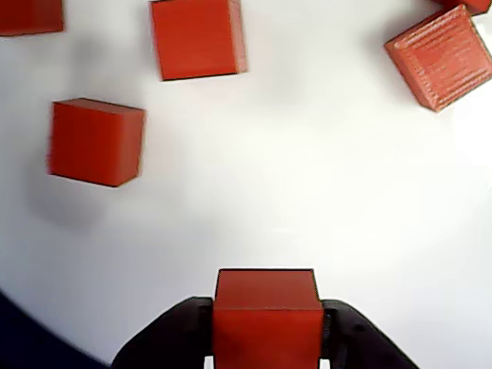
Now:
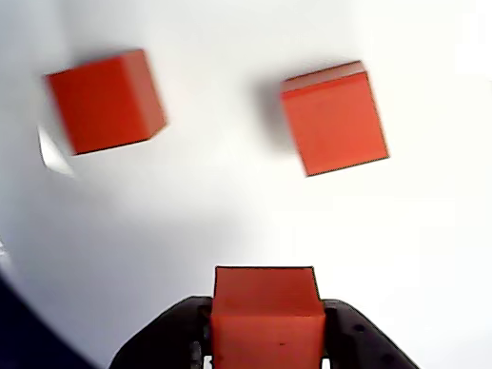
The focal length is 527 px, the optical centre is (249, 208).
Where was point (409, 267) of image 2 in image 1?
[271, 221]
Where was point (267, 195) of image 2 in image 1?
[150, 131]
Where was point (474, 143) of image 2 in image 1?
[348, 110]
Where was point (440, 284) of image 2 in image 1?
[300, 244]
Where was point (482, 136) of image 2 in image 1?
[357, 105]
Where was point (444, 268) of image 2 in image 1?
[306, 228]
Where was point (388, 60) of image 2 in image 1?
[275, 26]
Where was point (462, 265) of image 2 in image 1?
[325, 229]
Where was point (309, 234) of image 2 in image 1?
[181, 173]
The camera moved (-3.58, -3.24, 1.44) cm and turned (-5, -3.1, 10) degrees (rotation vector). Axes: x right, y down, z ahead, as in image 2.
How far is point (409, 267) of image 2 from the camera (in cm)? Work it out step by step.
Match in image 1: (271, 221)
Lens distortion: too large to triangulate
Estimated depth ≈ 16.3 cm
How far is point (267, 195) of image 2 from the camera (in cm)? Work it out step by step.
Match in image 1: (150, 131)
Lens distortion: small
Without the rotation = (150, 131) rotated by (5, 3.1, -10) degrees = (162, 101)
Parallax in x = 162 - 267 = -105 px
Pixels from centre = 162 - 249 = -87 px
Depth = (focal length × move right - pixels from centre × move ahead) / parallax = (527 × (-3.58) - (-87) × 1.44) / (-105) = (-1886.66 - (-125.28)) / (-105) = -1761.38 / (-105) = 16.8 cm
